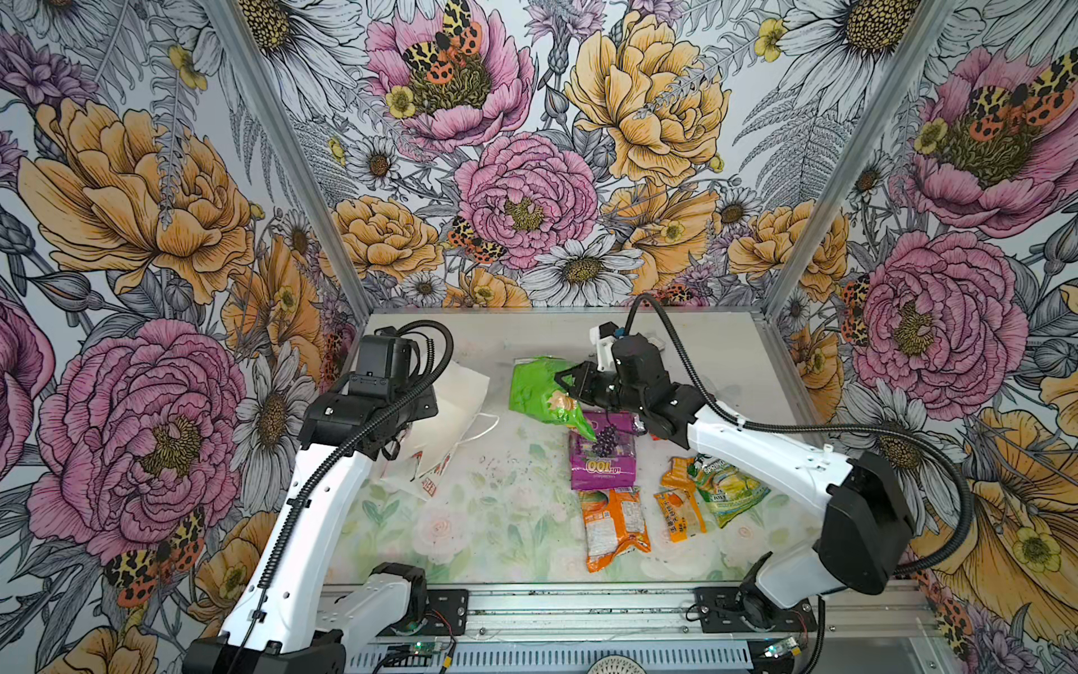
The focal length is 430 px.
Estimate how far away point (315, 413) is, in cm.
45.9
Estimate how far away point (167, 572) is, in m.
0.622
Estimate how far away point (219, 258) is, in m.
0.719
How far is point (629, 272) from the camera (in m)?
1.170
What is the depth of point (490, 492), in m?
0.895
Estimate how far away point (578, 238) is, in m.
1.089
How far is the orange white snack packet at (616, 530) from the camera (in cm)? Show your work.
Edges: (584, 532), (647, 527)
True span ≈ 12.8 cm
Span in pixels = √((647 - 584)² + (532 - 527)²) = 63 px
Depth = focal length × true span / span in pixels = 430 × 12.8 / 63 = 87.4 cm
